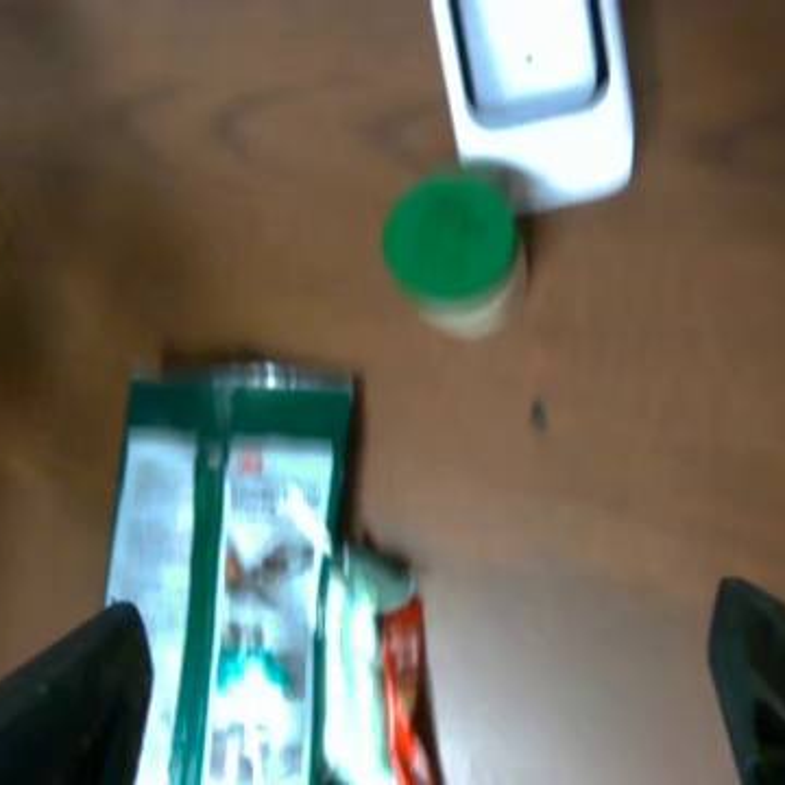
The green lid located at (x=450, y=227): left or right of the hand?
Confirmed: right.
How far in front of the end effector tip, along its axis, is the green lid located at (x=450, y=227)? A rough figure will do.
266 millimeters or so.
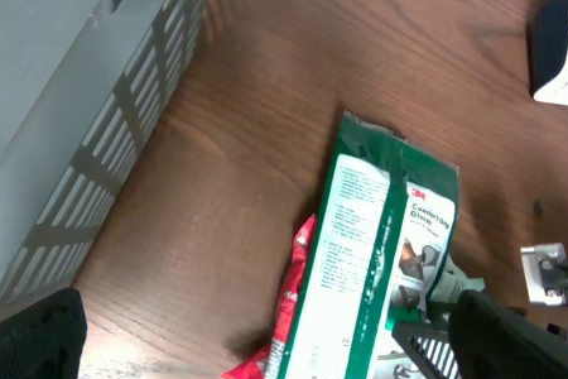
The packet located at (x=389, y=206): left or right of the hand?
Confirmed: right.
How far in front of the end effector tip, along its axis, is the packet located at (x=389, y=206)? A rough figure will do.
240 millimeters or so.
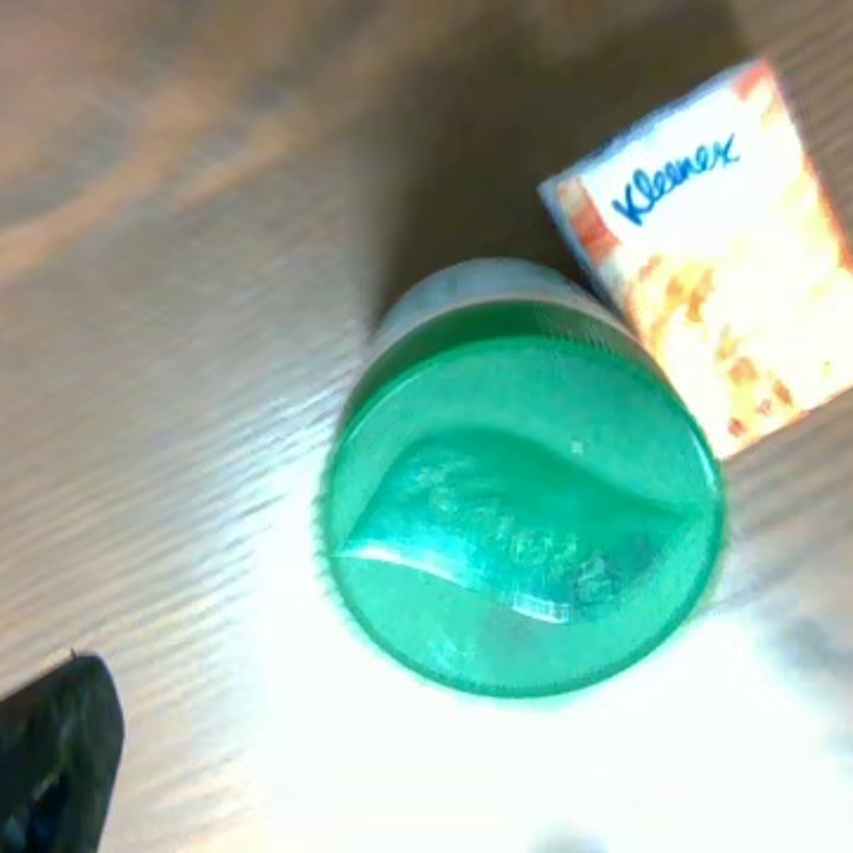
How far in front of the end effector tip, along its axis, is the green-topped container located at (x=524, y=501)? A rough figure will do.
29 millimeters or so.
